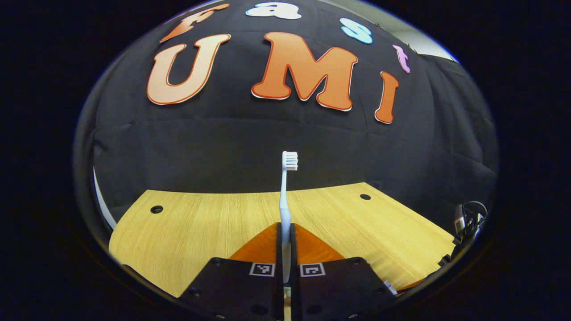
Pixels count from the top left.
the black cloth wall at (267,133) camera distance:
491 millimetres
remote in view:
0
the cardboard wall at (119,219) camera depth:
No cardboard wall visible
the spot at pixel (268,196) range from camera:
576 millimetres
